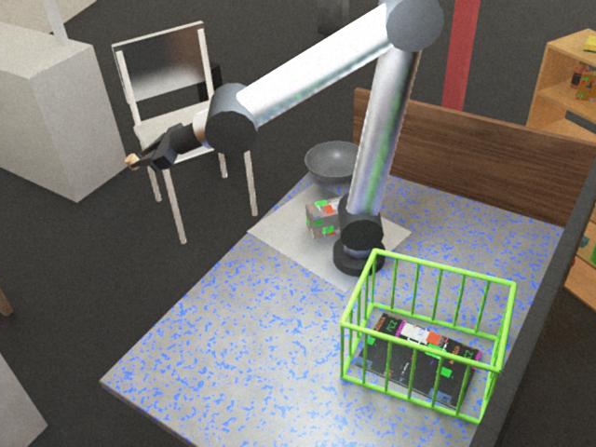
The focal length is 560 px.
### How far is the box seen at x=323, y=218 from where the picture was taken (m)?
It's 1.44m away.

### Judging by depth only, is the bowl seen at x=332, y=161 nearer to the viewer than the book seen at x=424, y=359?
no

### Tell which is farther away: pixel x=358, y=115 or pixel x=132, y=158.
Pixel x=358, y=115 lies farther out.

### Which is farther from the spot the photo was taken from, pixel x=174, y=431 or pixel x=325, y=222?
Pixel x=325, y=222 is further away.

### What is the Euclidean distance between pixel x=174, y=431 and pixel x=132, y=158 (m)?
My estimate is 0.57m.

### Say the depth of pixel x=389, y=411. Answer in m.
1.10m from the camera.

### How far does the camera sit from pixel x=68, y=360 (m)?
Approximately 2.16m.

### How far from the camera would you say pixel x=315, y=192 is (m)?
It's roughly 1.63m from the lens.

